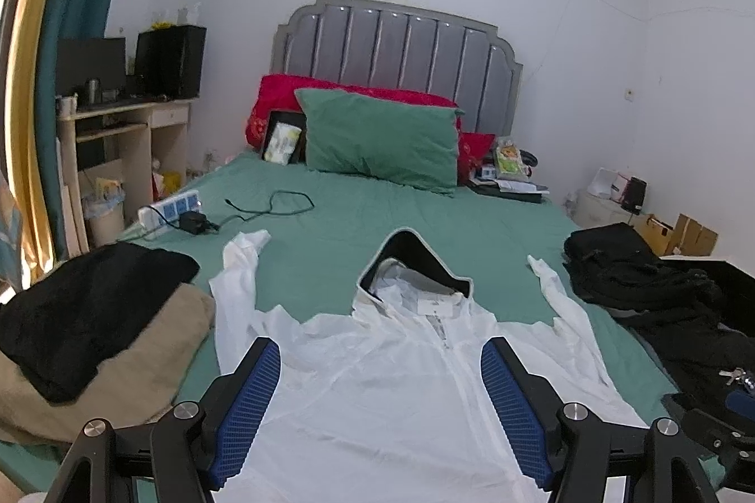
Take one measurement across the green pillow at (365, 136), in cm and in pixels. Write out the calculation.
Actual span ≈ 59.9 cm
Edge pixels: (306, 127), (458, 152)
Span in pixels = sqrt((458 - 306)^2 + (152 - 127)^2) = 154 px
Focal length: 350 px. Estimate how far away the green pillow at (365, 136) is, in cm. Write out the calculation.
Distance = focal length * actual span / span in pixels = 350 * 59.9 / 154 = 136.1 cm
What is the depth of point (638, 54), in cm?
163.2
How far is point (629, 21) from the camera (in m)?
1.519
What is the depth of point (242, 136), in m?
1.823
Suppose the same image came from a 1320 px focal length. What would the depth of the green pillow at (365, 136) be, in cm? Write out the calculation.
Distance = focal length * actual span / span in pixels = 1320 * 59.9 / 154 = 513.4 cm
